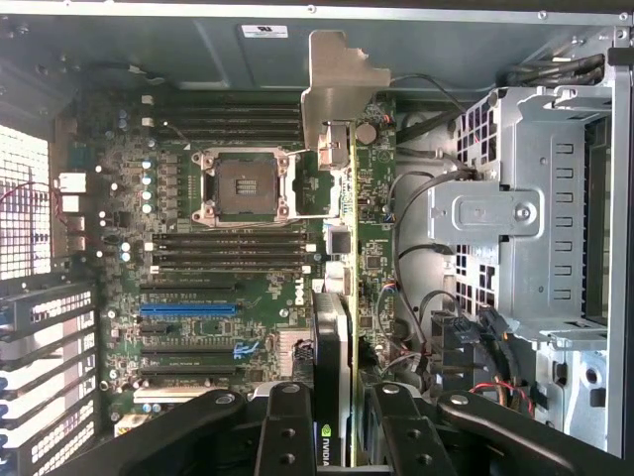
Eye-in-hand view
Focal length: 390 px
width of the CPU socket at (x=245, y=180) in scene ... 85 millimeters
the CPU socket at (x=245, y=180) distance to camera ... 371 millimeters
